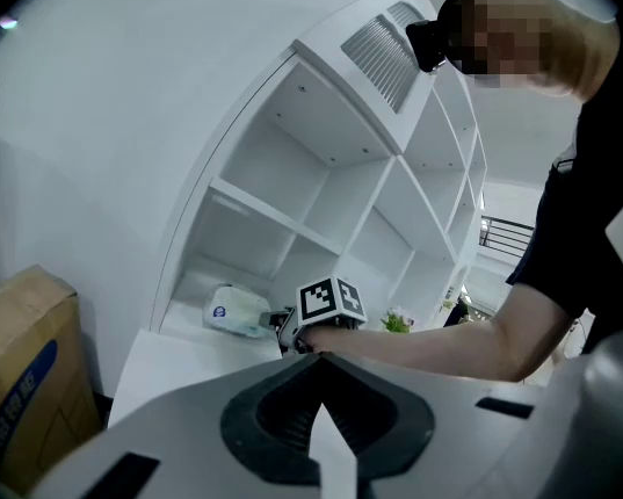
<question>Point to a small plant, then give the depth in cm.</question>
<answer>(398, 323), 67.6 cm</answer>
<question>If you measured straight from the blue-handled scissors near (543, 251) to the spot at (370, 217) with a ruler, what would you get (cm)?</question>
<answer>blue-handled scissors not visible</answer>
